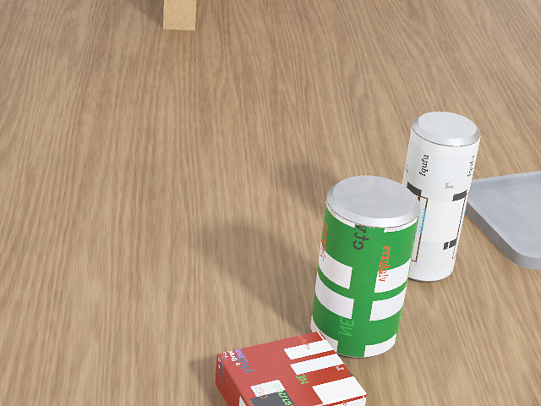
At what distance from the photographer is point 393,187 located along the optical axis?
2.493 feet

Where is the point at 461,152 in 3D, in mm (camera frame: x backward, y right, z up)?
(-809, 144, 38)

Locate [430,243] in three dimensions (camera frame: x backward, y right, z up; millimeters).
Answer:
(-850, 127, -32)

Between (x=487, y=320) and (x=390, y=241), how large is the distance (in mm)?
154

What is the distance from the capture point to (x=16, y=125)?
1.05 meters

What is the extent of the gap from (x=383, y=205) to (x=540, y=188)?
334 mm

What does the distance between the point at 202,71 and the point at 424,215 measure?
0.43 meters

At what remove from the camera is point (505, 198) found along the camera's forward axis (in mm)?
997

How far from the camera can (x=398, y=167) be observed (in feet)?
3.40

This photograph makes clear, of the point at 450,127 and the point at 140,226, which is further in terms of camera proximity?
the point at 140,226

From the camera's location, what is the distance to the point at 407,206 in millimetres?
738

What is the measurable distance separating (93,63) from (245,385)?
57.9 centimetres

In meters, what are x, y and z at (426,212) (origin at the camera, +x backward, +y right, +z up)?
(-0.837, 0.122, -0.008)

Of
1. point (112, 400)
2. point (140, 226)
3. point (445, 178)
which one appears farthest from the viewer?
point (140, 226)

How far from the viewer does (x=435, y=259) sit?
0.86 meters

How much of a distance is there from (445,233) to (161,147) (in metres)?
0.32

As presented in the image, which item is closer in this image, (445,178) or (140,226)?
(445,178)

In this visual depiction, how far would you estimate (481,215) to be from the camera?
0.95 m

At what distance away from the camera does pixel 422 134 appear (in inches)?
32.02

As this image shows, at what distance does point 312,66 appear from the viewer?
1225mm

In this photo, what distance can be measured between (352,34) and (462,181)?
20.81 inches

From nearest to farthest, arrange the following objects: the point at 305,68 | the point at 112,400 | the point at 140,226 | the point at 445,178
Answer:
the point at 112,400 → the point at 445,178 → the point at 140,226 → the point at 305,68

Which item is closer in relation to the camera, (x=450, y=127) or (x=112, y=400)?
(x=112, y=400)
